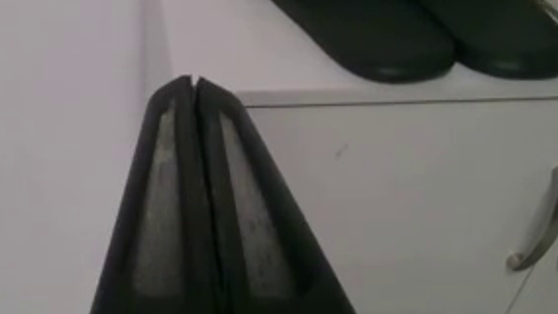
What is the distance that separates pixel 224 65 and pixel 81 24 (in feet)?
1.09

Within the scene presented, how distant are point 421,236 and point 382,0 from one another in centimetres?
16.8

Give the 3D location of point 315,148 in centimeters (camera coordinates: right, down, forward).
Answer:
(1.9, -0.6, 39.7)

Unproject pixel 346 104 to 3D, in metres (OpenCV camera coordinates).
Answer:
(0.036, -0.031, 0.383)

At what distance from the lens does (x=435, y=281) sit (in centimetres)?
52.1

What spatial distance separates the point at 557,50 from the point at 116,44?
0.42 m

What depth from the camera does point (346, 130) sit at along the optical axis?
39.5 cm

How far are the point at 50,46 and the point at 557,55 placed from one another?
0.47m

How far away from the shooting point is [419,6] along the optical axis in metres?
0.45

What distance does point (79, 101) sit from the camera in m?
0.69

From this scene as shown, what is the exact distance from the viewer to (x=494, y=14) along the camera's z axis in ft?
1.45

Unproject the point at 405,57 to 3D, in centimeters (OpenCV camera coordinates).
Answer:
(7.0, -5.8, 39.0)

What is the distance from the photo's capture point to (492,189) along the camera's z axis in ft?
1.53

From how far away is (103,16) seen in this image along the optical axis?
63.5 centimetres

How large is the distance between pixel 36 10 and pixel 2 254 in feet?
1.19

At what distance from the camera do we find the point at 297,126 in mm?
382

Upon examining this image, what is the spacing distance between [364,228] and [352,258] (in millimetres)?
30

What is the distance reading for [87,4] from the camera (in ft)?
2.05
